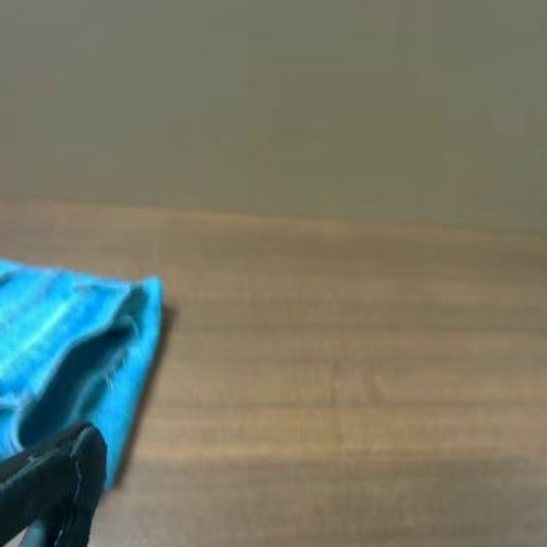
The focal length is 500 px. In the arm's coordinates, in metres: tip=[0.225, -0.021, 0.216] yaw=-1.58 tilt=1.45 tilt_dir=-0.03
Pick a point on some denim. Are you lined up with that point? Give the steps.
Denim: at (8, 344)
Going straight down, the gripper lands: below the picture
Error right in the picture: about -0.215 m
Error up in the picture: about 0.201 m
Picture right, in the arm's axes = (cos(yaw), sin(yaw)) = (cos(-1.58), sin(-1.58)) = (-0.009, -1.000)
Picture up, in the arm's axes = (-sin(yaw), cos(yaw)) = (1.000, -0.009)
Move = error right * picture right + error up * picture up = -0.215 * (-0.009, -1.000) + 0.201 * (1.000, -0.009) = (0.203, 0.213) m
Target = tip + move = (0.225, -0.021) + (0.203, 0.213) = (0.428, 0.192) m
Distance to move = sqrt(0.203^2 + 0.213^2) = 0.294 m
Lined up (within 0.02 m)? 0.294 >= 0.02, so no
